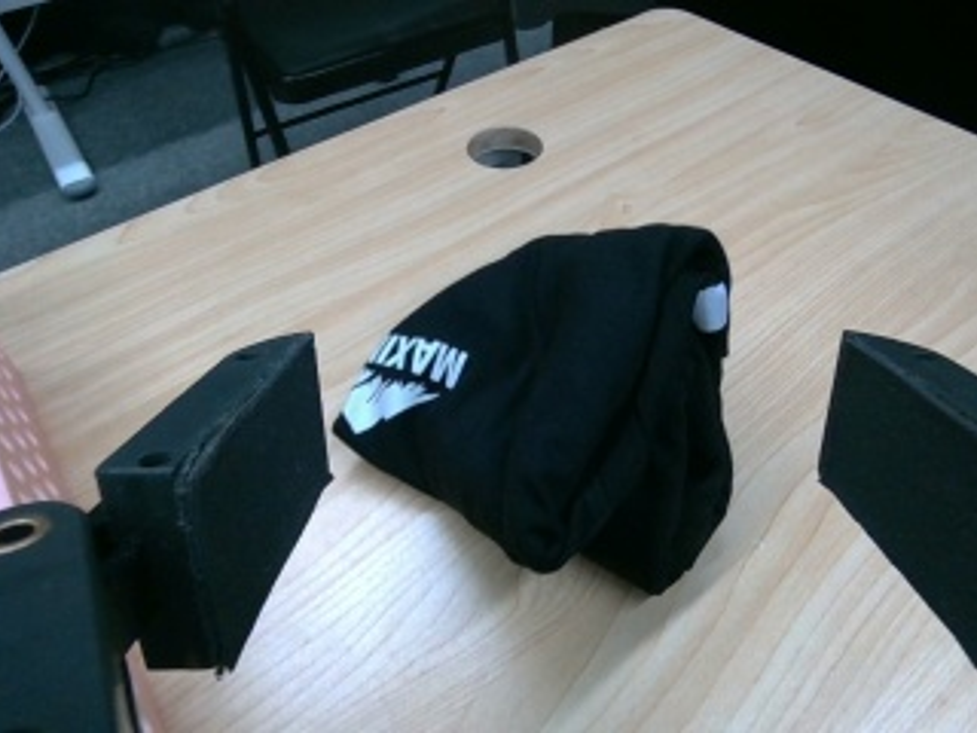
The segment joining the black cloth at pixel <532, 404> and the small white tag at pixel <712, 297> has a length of 0.066 m.
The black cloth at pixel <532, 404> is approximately 0.145 m in width.
